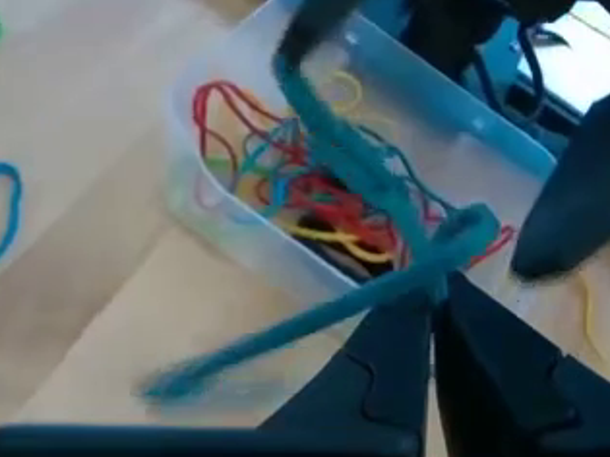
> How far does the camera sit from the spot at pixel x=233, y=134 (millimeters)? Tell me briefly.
I'd estimate 359mm.
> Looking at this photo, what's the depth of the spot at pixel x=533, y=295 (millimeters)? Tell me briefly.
Around 403mm.
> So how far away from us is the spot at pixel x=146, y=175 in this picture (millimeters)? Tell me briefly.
That's 354mm.
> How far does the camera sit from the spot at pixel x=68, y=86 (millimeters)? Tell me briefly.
Looks like 366mm.
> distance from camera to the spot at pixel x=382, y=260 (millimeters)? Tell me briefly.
Close to 342mm.
